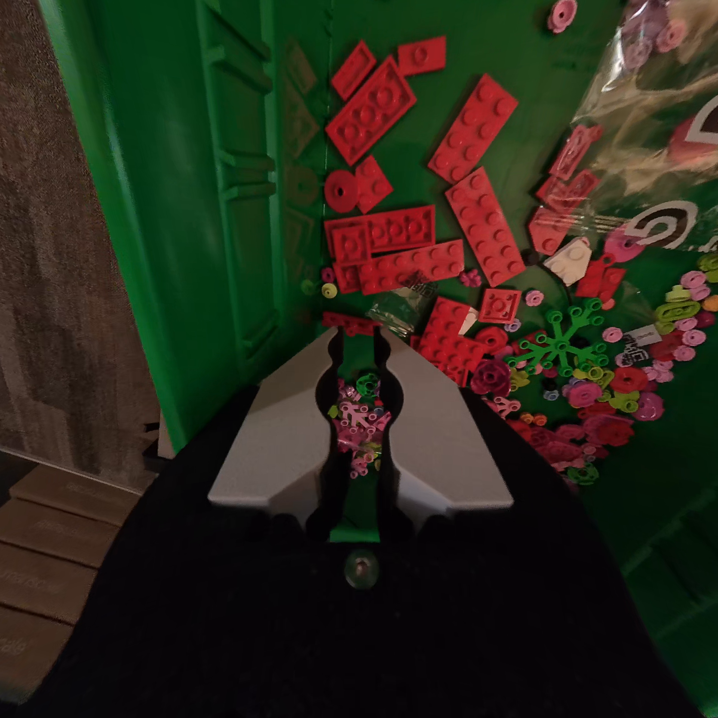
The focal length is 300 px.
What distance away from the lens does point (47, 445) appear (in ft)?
5.159

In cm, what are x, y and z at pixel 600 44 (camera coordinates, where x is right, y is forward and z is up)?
(8.1, 10.2, 10.6)

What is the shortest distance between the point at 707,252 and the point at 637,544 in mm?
148

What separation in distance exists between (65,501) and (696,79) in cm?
230.6

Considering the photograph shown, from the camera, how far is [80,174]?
889 millimetres

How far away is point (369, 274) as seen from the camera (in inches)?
5.71

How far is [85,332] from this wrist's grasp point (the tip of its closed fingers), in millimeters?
1483

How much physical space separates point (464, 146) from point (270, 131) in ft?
0.254

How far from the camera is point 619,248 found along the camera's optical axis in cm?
13.1

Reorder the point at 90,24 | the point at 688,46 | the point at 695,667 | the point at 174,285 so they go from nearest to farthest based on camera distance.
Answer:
the point at 90,24, the point at 174,285, the point at 688,46, the point at 695,667

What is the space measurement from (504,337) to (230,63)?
0.484ft

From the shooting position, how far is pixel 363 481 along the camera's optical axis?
218 mm

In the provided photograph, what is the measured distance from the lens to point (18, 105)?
2.684 ft

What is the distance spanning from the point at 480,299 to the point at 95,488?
2229 millimetres

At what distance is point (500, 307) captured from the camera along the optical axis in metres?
0.149

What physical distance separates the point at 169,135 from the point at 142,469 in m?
1.983

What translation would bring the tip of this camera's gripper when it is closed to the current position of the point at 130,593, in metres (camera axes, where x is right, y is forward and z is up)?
(-0.038, -0.103, -0.054)

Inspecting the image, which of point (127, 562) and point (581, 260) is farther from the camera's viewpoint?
point (581, 260)

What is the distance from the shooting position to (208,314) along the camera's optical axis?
0.080m

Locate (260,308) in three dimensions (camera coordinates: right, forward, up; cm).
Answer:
(-3.4, 10.5, 1.8)

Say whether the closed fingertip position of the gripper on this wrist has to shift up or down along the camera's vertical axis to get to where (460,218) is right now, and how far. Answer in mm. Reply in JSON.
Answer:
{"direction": "up", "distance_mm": 46}

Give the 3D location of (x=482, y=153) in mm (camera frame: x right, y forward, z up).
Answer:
(50, 121, 82)

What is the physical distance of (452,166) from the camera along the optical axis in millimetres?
124

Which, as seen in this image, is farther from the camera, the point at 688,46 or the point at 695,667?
the point at 695,667

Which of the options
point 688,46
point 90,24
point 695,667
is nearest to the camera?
point 90,24

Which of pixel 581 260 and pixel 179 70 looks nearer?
pixel 179 70

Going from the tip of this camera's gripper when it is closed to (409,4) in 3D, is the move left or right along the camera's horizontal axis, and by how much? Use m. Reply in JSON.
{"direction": "right", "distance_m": 0.017}
